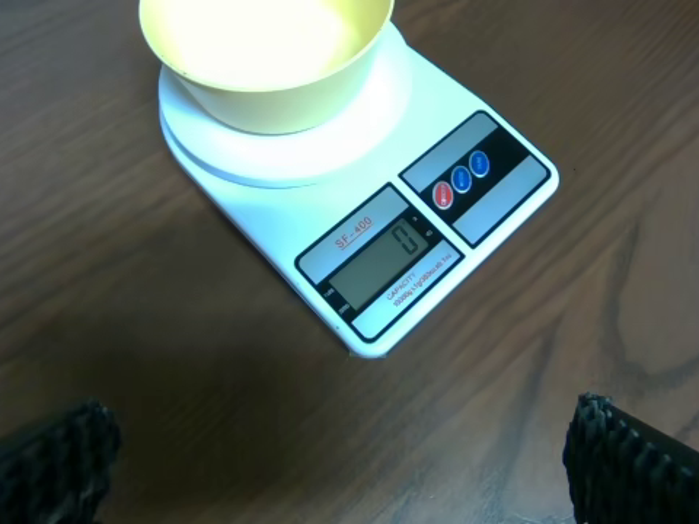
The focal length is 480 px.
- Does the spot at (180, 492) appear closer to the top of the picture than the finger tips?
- No.
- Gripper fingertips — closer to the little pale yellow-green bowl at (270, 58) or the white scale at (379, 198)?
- The white scale.
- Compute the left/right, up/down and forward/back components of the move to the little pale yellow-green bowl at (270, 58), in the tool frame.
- Left 1.6 inches; up 2.3 inches; forward 7.9 inches.
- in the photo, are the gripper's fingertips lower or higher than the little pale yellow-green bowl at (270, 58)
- Lower.
